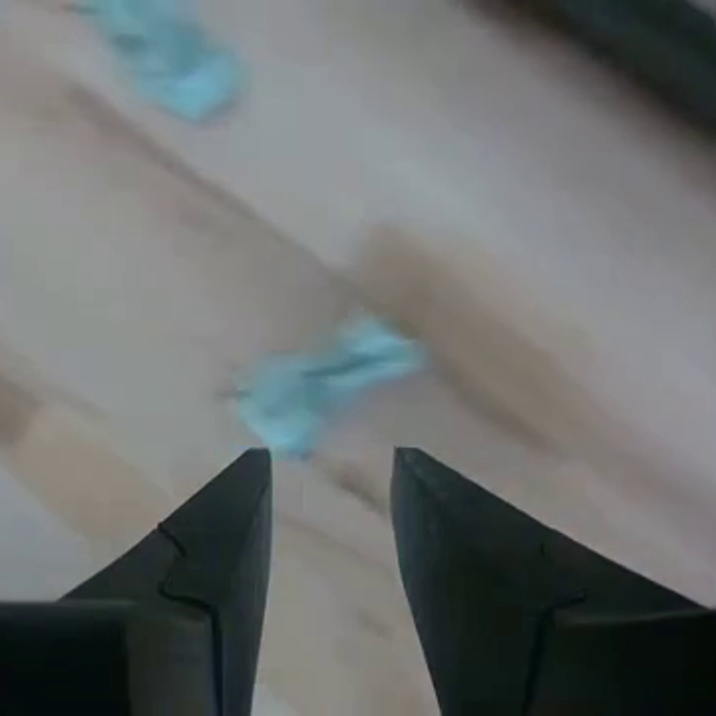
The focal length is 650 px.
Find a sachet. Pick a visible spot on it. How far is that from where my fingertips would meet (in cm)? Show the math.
Where the fingertips would meet: at (333, 471), depth ≈ 10.9 cm
Sachet: at (319, 384), depth ≈ 20.5 cm
Forward = object depth − fingertip depth = 20.5 − 10.9 = 9.6 cm
Right of the fingertips ≈ 0.5 cm
Down from the fingertips ≈ -1.1 cm
Total distance = √(forward² + right² + down²) = √(9.6² + 0.5² + (-1.1)²) = 9.7 cm
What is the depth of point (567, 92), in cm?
19.0
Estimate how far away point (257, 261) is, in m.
0.21
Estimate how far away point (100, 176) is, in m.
0.22
